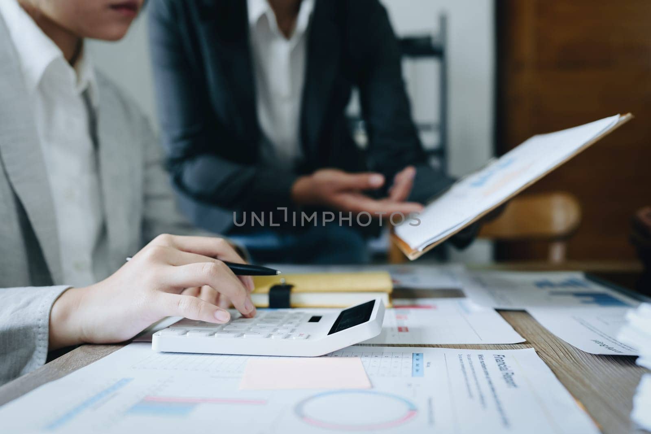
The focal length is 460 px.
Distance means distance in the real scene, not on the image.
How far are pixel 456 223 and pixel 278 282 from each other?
228 mm

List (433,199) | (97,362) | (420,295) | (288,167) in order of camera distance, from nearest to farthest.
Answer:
(97,362) → (420,295) → (433,199) → (288,167)

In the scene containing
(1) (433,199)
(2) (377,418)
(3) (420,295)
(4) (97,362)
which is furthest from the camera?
(1) (433,199)

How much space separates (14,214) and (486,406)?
523mm

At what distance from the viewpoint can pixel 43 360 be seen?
1.27ft

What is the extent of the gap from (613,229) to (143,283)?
183 centimetres

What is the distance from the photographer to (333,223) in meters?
1.01

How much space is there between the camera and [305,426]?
10.0 inches

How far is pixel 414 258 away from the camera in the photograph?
50cm

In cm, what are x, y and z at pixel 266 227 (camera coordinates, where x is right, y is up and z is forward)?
(-13, -2, 100)

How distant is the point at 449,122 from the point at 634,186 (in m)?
0.72

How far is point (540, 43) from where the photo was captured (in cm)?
170

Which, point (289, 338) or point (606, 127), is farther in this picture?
point (606, 127)

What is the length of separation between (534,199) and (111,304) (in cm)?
110

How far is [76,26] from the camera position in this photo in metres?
0.61

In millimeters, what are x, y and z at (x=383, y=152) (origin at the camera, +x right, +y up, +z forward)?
(125, 138, 975)

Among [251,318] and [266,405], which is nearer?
[266,405]

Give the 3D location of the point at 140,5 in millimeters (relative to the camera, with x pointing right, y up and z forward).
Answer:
(-272, 311, 669)

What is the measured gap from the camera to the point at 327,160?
102cm

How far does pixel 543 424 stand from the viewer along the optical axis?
0.25 meters

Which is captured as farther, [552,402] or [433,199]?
[433,199]

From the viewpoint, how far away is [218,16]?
2.93 ft

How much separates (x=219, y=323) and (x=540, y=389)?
0.84 ft
